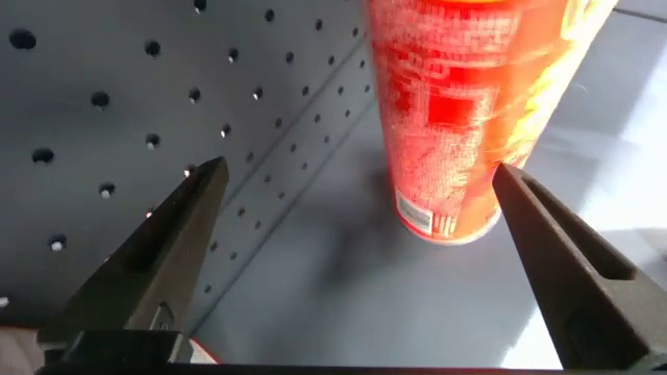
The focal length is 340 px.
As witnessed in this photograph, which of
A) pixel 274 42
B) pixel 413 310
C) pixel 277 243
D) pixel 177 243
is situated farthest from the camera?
pixel 277 243

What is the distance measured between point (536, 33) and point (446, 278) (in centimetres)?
14.7

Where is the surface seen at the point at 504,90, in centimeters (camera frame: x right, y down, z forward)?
(5.1, -3.0, 10.2)

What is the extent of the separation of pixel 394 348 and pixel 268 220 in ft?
0.36

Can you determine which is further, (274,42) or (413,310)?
(413,310)

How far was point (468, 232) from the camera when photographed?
187 mm

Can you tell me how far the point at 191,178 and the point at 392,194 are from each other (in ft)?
0.50

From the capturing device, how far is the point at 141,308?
0.07m

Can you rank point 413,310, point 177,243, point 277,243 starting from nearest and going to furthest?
point 177,243 < point 413,310 < point 277,243

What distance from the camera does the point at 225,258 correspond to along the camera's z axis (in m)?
0.21

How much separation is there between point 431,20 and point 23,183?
13.9 cm

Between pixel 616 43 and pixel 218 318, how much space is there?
1.127 ft

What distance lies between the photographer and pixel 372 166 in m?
0.25

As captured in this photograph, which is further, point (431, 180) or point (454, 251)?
point (454, 251)

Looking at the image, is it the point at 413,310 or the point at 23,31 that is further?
the point at 413,310

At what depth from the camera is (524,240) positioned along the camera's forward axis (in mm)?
104

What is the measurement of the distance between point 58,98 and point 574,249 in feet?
0.52

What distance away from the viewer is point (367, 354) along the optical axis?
0.19 meters

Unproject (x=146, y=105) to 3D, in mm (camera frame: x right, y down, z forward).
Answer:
(-73, -34, 134)

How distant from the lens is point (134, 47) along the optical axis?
0.395 ft

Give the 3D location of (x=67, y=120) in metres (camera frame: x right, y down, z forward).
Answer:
(-0.090, -0.024, 0.115)

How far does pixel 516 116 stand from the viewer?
112mm

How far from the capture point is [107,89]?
0.12 m
